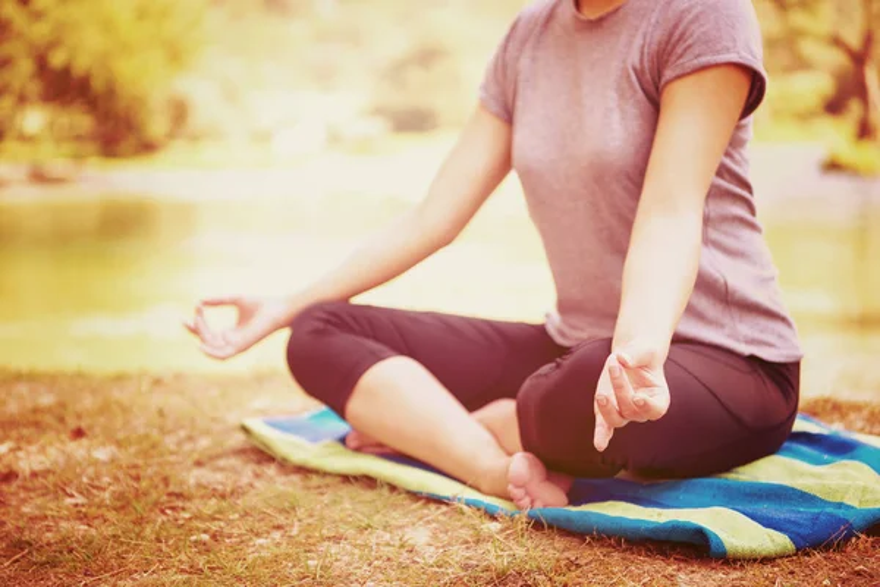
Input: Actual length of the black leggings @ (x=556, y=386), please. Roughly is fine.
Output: approx. 0.8 meters
